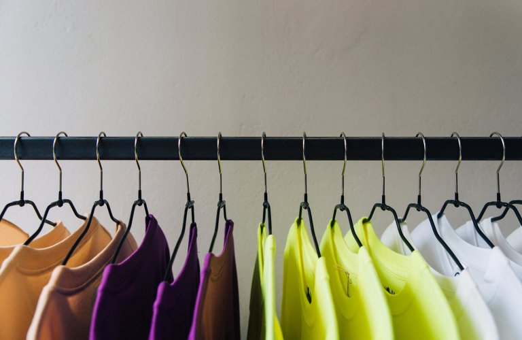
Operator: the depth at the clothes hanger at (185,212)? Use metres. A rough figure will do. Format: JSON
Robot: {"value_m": 0.64}
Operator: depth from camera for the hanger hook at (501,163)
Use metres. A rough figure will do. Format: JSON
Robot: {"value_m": 0.68}
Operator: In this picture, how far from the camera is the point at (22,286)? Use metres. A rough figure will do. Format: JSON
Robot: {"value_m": 0.56}
